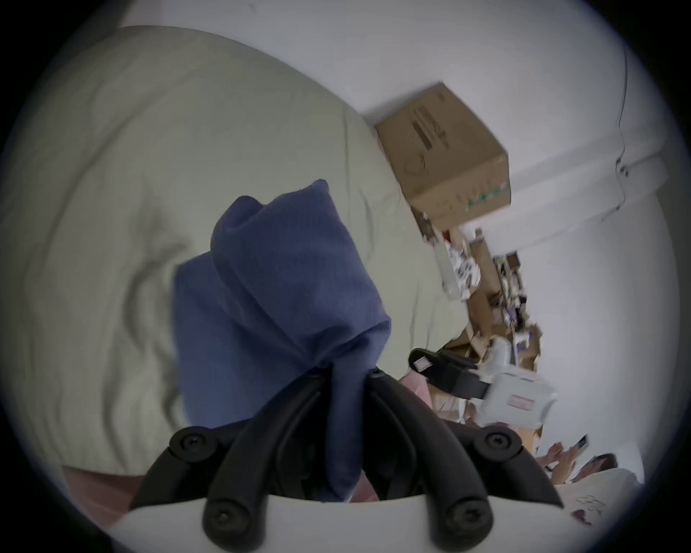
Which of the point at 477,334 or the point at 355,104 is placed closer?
the point at 355,104

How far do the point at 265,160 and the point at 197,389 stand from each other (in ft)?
1.22

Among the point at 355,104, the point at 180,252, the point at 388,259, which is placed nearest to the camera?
the point at 180,252

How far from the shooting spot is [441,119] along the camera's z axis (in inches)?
27.33

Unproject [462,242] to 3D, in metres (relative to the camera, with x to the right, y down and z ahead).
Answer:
(0.880, -0.267, 1.369)

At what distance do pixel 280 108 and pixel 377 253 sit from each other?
0.47 m

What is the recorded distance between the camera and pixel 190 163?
0.21 meters

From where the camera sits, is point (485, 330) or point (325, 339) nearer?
point (325, 339)

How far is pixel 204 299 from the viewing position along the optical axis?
0.19 meters

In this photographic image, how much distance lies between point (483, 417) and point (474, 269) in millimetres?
1103

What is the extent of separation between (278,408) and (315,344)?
0.122 ft

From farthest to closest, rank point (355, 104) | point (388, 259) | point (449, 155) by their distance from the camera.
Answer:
point (355, 104)
point (449, 155)
point (388, 259)

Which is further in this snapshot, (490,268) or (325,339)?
(490,268)

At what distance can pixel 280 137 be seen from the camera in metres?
0.37

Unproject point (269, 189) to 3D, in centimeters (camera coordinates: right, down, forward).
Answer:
(-12.9, -14.8, 31.0)

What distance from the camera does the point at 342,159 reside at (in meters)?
0.53

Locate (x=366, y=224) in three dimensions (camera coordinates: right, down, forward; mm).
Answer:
(51, -132, 496)

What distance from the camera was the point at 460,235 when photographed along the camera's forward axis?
54.70 inches

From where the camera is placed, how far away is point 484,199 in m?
0.83

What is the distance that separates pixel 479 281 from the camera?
1.31 metres

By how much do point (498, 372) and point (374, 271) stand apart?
0.32 metres

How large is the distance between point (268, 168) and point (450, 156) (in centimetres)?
73.7

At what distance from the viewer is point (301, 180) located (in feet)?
1.23
